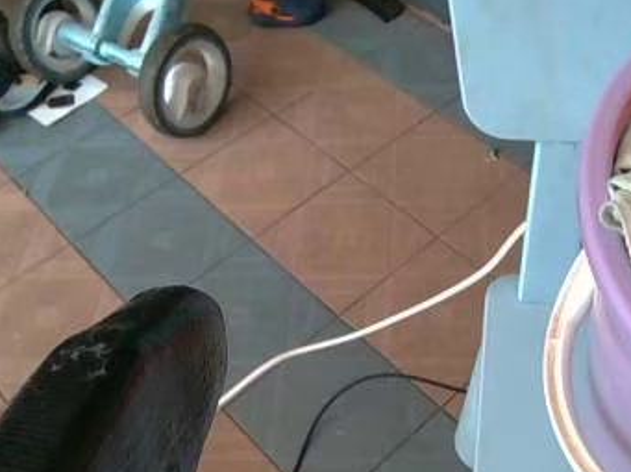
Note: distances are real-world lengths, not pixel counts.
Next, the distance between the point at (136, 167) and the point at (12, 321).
11.9 inches
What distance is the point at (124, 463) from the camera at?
2.8 inches
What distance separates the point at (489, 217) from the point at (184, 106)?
19.8 inches
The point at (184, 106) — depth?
47.7 inches
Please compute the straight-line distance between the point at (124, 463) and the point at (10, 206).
49.0 inches
